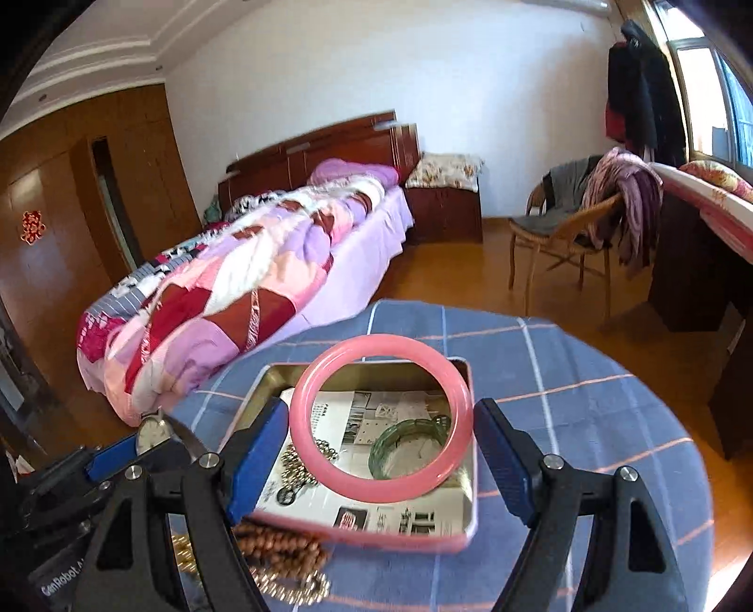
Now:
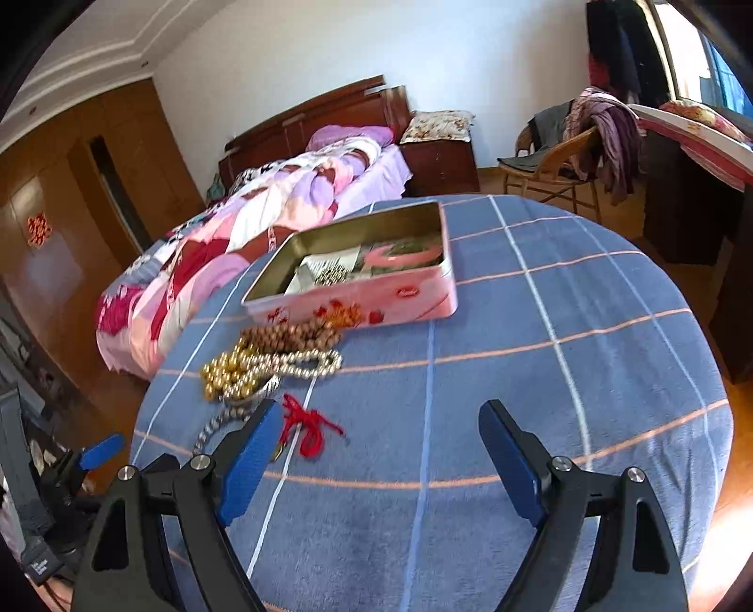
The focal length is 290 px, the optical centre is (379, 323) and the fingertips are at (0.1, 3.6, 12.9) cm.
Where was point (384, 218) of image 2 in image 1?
[389, 368]
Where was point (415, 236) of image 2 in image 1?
[427, 390]
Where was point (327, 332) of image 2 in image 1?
[313, 555]
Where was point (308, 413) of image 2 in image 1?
out of view
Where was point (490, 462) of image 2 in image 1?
out of view
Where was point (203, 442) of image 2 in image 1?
out of view
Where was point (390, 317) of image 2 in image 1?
[390, 547]
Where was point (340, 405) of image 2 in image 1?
out of view
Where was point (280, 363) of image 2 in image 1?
[256, 574]
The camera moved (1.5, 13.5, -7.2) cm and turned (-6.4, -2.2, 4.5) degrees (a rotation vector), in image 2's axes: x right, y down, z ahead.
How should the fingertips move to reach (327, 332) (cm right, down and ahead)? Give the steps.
Same point in image 1: (313, 555)
Lens distortion: too large to triangulate
Depth: about 23.5 cm
Right of the camera = (x - centre x) * depth / focal length = (327 - 379) * 23.5 / 290 = -4.2 cm
Down from the camera = (y - centre y) * depth / focal length = (332 - 323) * 23.5 / 290 = 0.7 cm
From the fingertips = (right, down, depth) - fingertips = (-4.2, 0.7, 23.5) - (0.1, 3.6, 12.9) = (-4.3, -2.9, 10.6) cm
Would closing now pinch that exact spot? no
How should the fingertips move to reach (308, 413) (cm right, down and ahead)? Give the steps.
Same point in image 1: out of view, so can't triangulate
Depth: about 19.1 cm
Right of the camera: about -4.9 cm
Down from the camera: about 6.2 cm
From the fingertips = (right, down, depth) - fingertips = (-4.9, 6.2, 19.1) - (0.1, 3.6, 12.9) = (-5.0, 2.6, 6.2) cm
Would closing now pinch that exact spot? no
